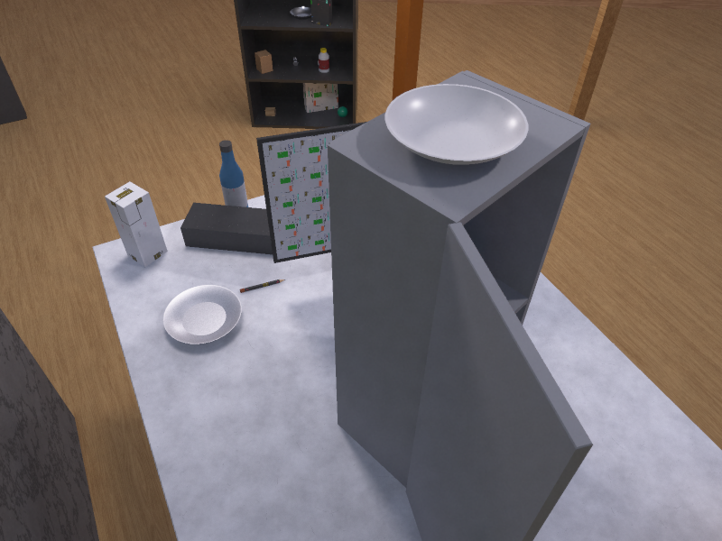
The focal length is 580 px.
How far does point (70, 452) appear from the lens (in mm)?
1673

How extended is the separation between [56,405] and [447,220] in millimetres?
1557

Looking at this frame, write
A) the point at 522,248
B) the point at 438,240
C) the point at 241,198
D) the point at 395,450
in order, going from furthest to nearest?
1. the point at 241,198
2. the point at 395,450
3. the point at 522,248
4. the point at 438,240

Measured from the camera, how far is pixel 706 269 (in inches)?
94.46

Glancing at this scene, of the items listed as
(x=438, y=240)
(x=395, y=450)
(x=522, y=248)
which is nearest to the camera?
(x=438, y=240)

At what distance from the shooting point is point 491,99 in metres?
0.71

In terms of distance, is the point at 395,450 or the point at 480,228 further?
the point at 395,450

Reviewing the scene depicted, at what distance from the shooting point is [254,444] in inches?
43.79

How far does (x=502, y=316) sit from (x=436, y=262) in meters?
0.15

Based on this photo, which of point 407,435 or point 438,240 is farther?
point 407,435

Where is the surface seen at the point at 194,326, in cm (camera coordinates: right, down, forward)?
(-37.7, 12.8, 130.6)

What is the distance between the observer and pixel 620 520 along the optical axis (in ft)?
3.35

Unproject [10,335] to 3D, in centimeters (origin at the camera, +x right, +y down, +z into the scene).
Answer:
(-90.5, 16.9, 149.1)

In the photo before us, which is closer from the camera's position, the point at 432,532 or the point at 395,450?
the point at 432,532

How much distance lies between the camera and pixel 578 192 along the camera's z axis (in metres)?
2.75

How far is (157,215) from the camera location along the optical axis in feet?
8.54

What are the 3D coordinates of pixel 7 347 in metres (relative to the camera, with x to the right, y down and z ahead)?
(-0.874, 0.191, 1.428)

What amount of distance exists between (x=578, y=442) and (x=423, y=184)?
315mm

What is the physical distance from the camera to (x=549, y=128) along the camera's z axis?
0.71m

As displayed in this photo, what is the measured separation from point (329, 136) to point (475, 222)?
1.148 feet

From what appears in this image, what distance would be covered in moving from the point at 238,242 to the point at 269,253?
0.267 ft

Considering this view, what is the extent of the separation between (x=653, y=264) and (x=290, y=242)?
179.0 cm

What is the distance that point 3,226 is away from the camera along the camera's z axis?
2.54 metres
